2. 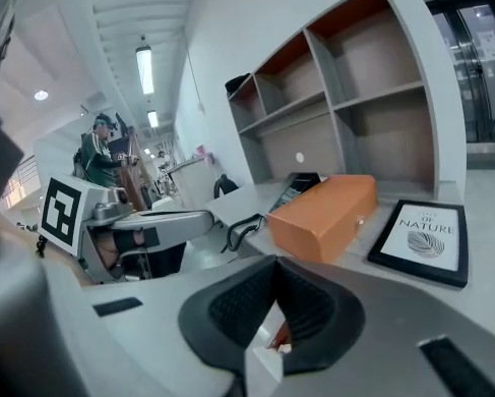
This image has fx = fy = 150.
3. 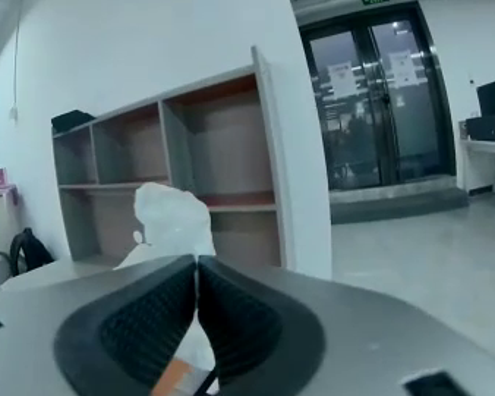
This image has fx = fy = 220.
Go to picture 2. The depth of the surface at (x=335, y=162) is 54.8cm.
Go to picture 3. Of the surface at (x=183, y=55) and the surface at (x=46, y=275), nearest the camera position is the surface at (x=183, y=55).
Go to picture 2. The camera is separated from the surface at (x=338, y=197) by 28.6cm.
